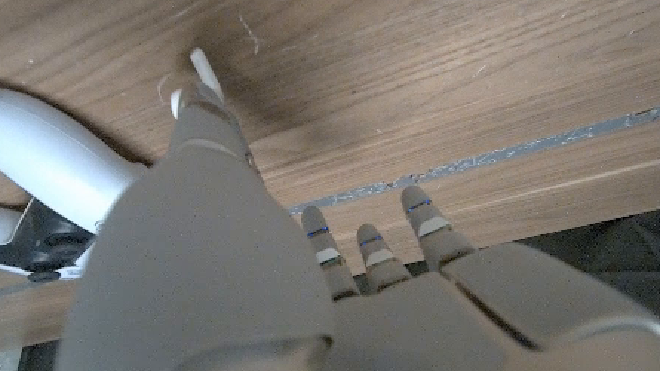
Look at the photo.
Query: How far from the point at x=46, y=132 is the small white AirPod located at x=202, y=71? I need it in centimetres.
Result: 8.0 centimetres
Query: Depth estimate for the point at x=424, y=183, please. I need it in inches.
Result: 12.3 inches
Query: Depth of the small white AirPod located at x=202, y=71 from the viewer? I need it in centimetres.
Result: 16.0 centimetres
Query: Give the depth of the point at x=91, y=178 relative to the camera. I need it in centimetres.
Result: 16.6 centimetres
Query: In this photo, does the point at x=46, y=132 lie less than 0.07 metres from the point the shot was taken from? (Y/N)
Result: N
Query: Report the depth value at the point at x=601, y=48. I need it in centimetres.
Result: 21.0 centimetres
